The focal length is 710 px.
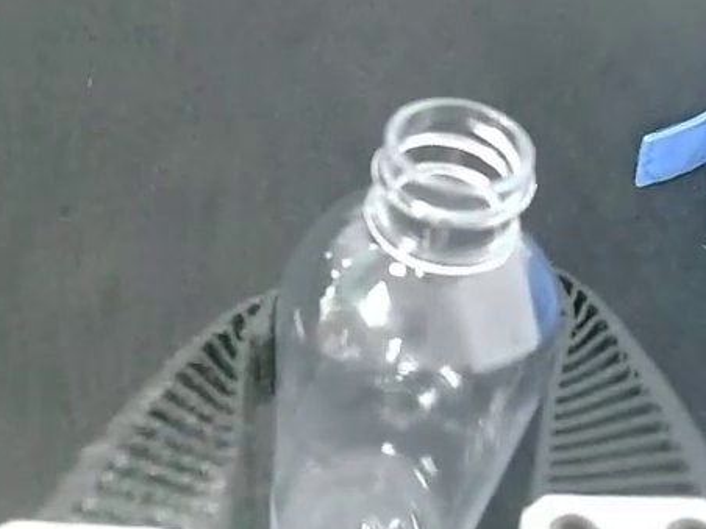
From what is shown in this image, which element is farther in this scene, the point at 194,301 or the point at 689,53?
the point at 689,53

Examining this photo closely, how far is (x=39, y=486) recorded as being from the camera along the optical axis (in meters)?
0.16

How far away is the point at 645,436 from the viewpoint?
3.64 inches

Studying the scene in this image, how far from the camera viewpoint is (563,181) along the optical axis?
0.21 meters

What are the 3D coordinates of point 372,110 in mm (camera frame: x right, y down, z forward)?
(5, -44, 198)

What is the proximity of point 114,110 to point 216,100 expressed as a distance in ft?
0.08

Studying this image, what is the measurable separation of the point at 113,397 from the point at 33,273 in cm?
3.5

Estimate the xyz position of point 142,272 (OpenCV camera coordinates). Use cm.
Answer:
(-5.0, 0.2, 17.5)

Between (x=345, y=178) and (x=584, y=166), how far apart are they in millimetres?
76

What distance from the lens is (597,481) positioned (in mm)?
89

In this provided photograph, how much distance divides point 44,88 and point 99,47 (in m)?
0.02

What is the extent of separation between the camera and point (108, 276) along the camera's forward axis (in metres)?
0.17

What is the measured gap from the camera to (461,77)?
0.21 meters

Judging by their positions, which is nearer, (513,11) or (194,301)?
(194,301)

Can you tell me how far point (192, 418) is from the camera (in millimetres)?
100

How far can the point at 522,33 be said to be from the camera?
0.709 ft

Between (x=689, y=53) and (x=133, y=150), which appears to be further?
(x=689, y=53)
